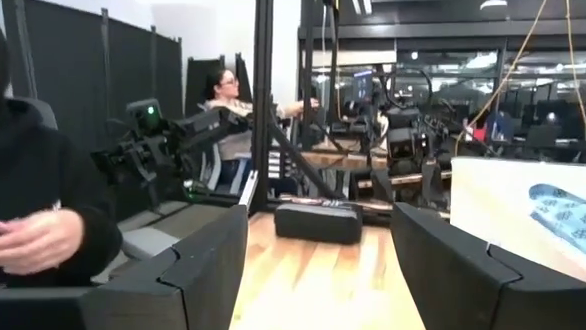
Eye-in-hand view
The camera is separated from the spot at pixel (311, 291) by 50.4 cm.
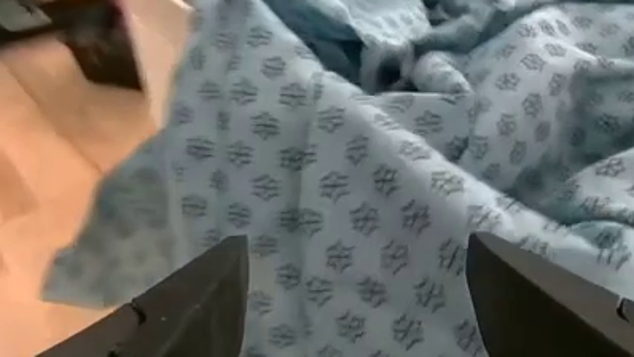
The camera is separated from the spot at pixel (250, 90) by 19.3 cm.
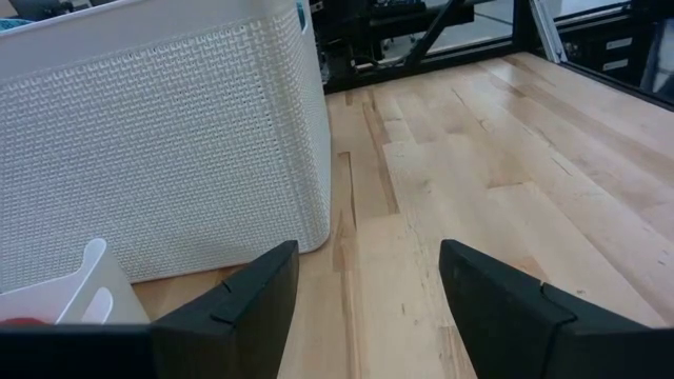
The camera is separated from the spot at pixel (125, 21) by 20.9 cm.
